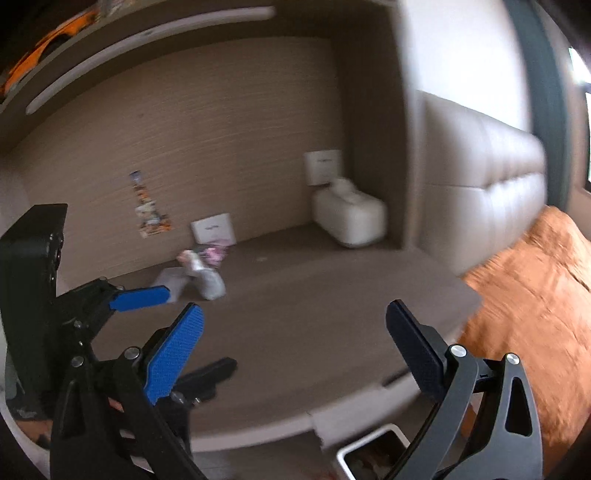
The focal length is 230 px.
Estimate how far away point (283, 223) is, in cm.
57.4
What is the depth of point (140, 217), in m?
0.445
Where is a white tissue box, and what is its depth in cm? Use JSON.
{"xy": [351, 215], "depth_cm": 42.7}
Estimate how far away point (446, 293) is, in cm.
30.8
